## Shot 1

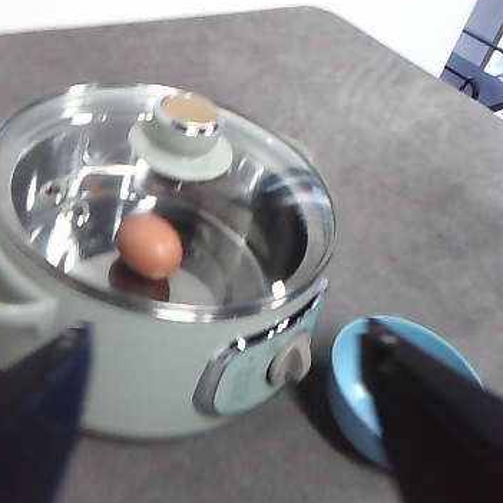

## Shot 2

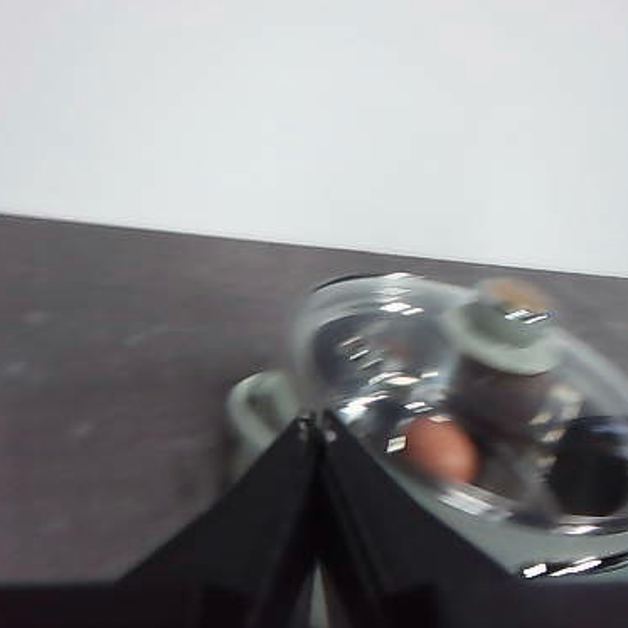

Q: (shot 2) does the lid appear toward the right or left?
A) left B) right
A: B
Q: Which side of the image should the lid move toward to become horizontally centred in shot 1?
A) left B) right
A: B
